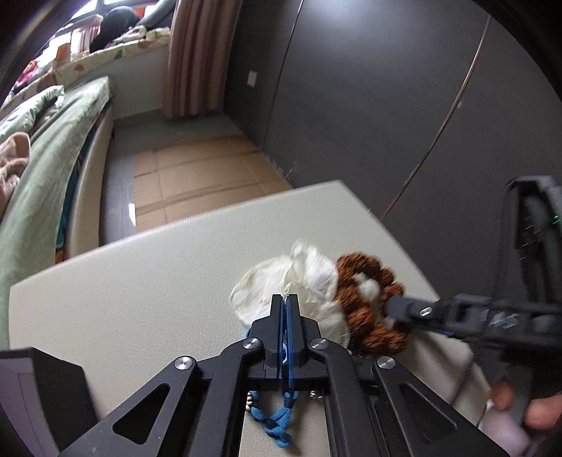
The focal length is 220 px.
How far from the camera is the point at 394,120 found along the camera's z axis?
1.518 ft

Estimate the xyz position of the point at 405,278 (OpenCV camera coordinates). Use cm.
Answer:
(12.9, 3.6, 19.9)

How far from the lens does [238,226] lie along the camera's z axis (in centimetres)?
19.6

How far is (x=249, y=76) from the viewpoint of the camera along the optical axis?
94.7cm

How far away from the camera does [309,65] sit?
0.61 meters

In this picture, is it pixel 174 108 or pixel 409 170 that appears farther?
pixel 174 108

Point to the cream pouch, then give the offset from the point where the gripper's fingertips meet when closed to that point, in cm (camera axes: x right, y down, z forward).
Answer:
(302, 278), offset (1.4, -1.1, 1.9)

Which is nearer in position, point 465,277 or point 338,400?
point 338,400

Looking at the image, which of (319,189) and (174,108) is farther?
(174,108)

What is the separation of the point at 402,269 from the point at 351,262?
0.287 ft

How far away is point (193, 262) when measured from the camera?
0.540 feet

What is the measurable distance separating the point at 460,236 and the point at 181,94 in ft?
5.08

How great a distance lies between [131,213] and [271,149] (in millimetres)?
721

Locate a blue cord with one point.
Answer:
(278, 425)

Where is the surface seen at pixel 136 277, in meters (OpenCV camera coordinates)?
(-0.116, 0.026, 0.143)

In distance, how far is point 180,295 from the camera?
0.15 m

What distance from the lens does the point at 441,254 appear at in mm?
468

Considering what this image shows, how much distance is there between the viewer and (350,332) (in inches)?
5.06

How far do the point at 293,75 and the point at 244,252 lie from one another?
0.88 meters
